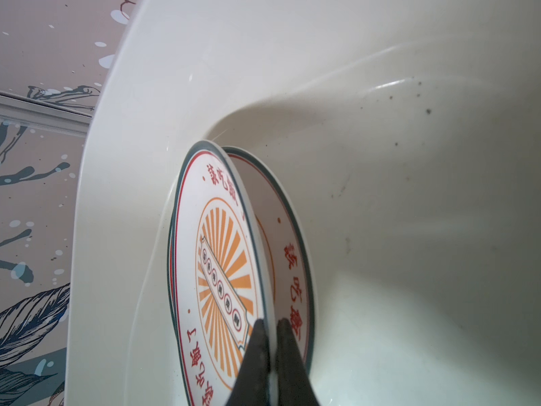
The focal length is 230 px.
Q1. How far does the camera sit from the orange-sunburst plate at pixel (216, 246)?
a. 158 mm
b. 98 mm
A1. a

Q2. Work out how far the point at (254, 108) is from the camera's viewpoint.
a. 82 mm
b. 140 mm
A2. b

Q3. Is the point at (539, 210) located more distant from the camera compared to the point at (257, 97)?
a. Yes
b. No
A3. b

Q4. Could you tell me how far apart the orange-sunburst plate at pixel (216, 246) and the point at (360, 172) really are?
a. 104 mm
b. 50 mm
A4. a

